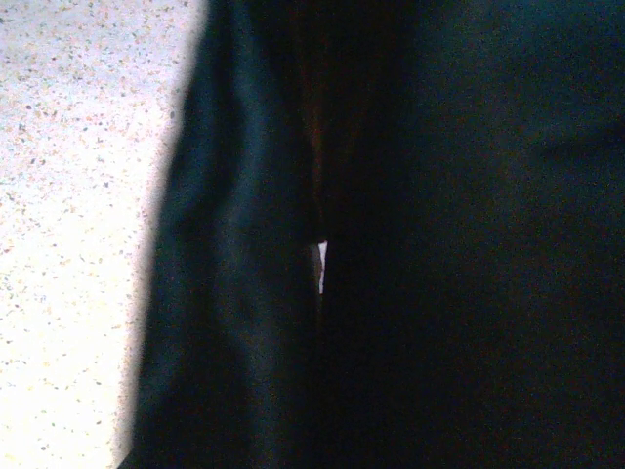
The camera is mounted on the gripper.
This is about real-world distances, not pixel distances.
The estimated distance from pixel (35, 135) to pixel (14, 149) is 1.7 centimeters.
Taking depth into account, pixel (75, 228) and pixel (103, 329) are 7.4 centimeters apart.
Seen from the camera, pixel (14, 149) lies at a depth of 26.4 centimeters.
